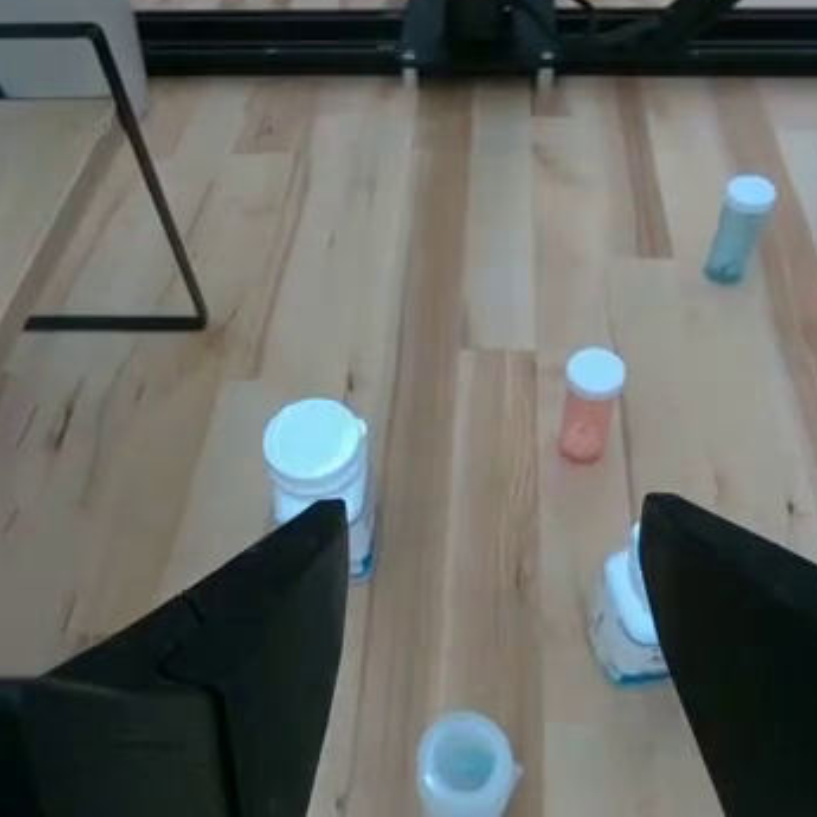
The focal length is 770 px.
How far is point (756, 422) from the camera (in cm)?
40.0
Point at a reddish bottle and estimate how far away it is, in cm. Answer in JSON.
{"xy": [595, 368], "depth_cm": 34.8}
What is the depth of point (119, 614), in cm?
34.7
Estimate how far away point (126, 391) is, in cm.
42.8
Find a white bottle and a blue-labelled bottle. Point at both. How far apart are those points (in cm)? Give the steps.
White bottle: pixel (316, 434), depth ≈ 30.3 cm
Blue-labelled bottle: pixel (749, 190), depth ≈ 42.4 cm
Offset in the image plane ≈ 25.9 cm
Depth offset = 42.4 - 30.3 = 12.1 cm
Distance = sqrt(offset in the image plane^2 + depth offset^2) = sqrt(25.9^2 + 12.1^2) = 28.6 cm
